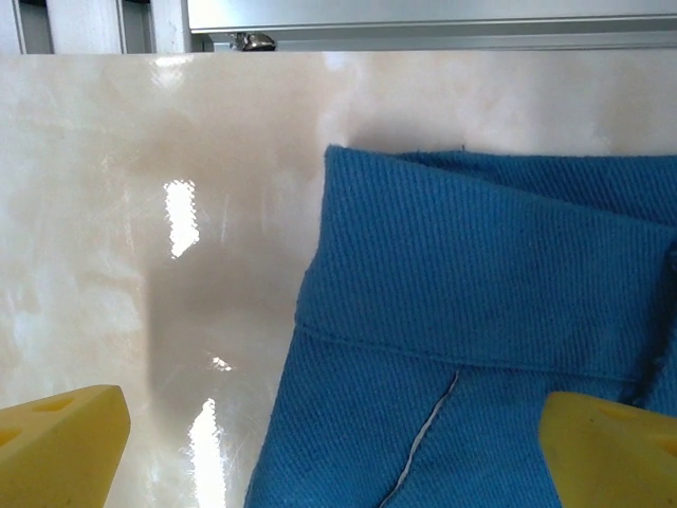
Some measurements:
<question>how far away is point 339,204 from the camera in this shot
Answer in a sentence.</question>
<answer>The distance between the lens and point 339,204 is 96 millimeters.</answer>
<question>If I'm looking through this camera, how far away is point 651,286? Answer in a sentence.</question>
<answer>The image puts point 651,286 at a depth of 100 millimeters.</answer>
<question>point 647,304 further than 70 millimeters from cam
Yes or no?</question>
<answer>Yes.</answer>
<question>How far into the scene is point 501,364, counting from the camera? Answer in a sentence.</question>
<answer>Measured from the camera, point 501,364 is 103 millimeters away.</answer>
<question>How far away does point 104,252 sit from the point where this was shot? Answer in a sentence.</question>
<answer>The range from the camera to point 104,252 is 111 millimeters.</answer>
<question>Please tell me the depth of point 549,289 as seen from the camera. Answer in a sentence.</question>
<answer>The image puts point 549,289 at a depth of 100 millimeters.</answer>
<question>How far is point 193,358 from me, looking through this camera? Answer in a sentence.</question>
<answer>Point 193,358 sits 117 millimeters from the camera.</answer>
